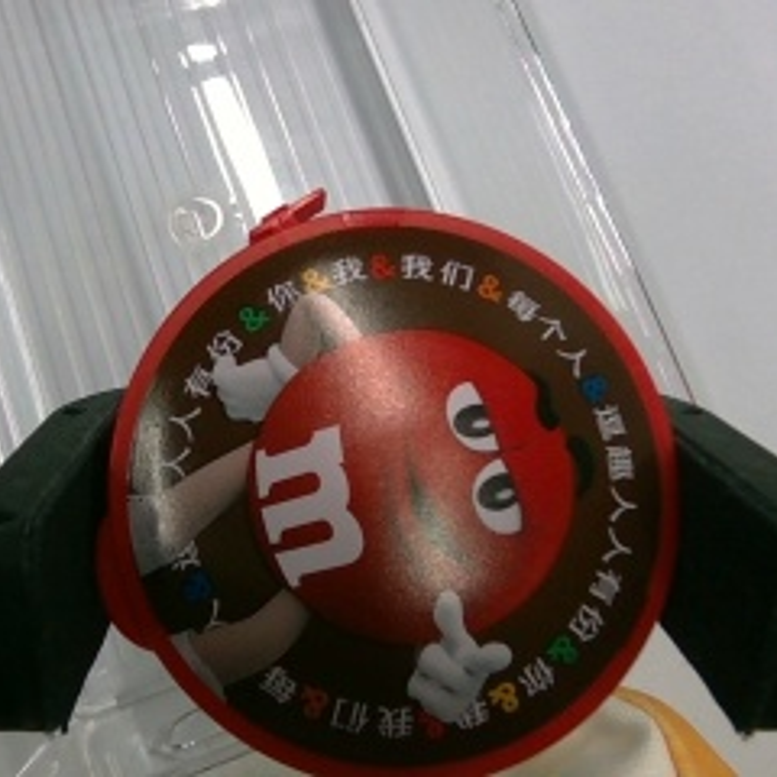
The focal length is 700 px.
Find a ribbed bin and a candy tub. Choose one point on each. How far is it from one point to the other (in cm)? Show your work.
Ribbed bin: pixel (114, 208), depth ≈ 21.6 cm
Candy tub: pixel (390, 513), depth ≈ 8.1 cm
Offset across the image ≈ 9.9 cm
Depth offset = 21.6 - 8.1 = 13.5 cm
Distance = sqrt(offset across the image^2 + depth offset^2) = sqrt(9.9^2 + 13.5^2) = 16.7 cm
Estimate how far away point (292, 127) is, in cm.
22.6
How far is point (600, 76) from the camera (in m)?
0.24
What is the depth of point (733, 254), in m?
0.23
